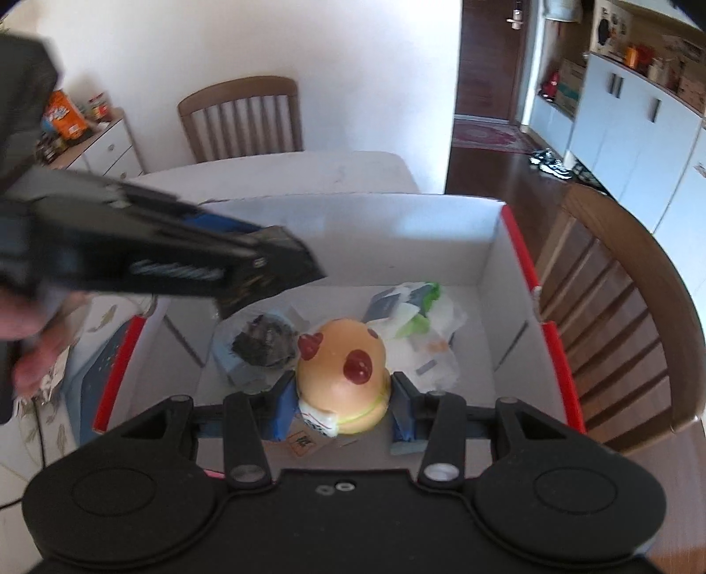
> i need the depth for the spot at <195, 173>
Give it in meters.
0.531 meters
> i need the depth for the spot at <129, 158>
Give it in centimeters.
103.9 centimeters
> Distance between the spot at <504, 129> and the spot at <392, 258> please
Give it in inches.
113.7 inches
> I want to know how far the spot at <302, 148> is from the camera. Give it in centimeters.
110.2 centimeters
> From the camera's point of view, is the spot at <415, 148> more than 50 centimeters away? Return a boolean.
True
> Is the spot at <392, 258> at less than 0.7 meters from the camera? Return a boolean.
True
